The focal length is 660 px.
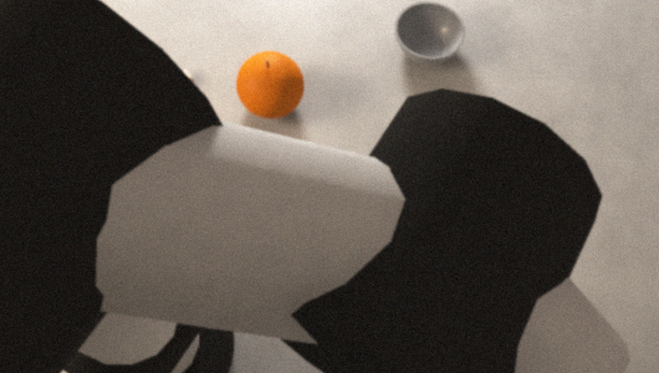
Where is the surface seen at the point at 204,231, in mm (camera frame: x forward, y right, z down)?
(209, -39, 14)

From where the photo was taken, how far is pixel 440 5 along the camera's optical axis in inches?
29.59

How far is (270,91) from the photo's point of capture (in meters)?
0.672

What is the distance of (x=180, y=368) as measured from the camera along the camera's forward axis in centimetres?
56.8

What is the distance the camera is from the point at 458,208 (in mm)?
225

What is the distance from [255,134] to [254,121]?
49.5 cm

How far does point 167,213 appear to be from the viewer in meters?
0.206

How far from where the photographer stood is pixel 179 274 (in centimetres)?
21.1

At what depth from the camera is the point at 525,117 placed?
24.0 cm

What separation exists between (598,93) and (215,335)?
49.5 cm

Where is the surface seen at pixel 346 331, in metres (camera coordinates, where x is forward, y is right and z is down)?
(0.208, 0.005, 0.046)

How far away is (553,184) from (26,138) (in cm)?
17.2

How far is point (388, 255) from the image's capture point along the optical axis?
8.64 inches

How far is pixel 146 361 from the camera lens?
47.6 cm

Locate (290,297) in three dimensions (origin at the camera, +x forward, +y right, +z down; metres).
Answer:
(0.220, -0.013, 0.037)
